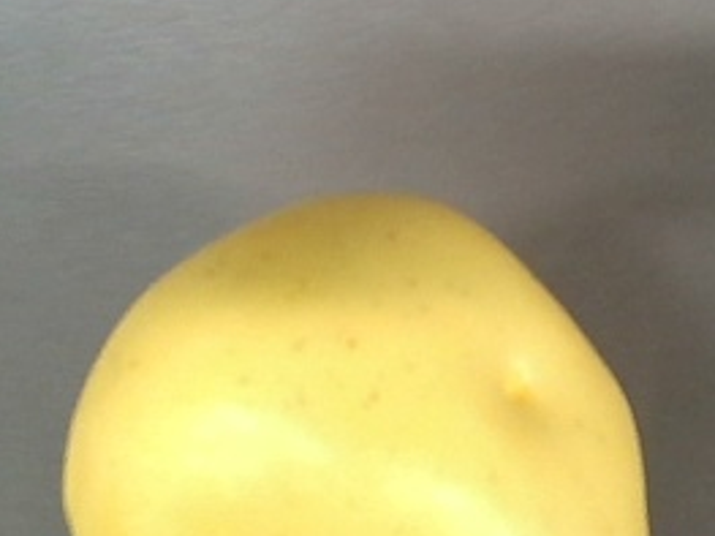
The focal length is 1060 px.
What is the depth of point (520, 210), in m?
0.178
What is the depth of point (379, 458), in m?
0.102
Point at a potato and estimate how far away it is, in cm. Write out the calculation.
Position in the image: (357, 474)
Endpoints: (66, 510), (645, 510)
Size in the image = 645 - 66 = 579 px
Physical size ≈ 6.1 cm
Depth = focal length * physical size / size in the image = 1060 * 6.1 / 579 = 11.2 cm
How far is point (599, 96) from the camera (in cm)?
17.5
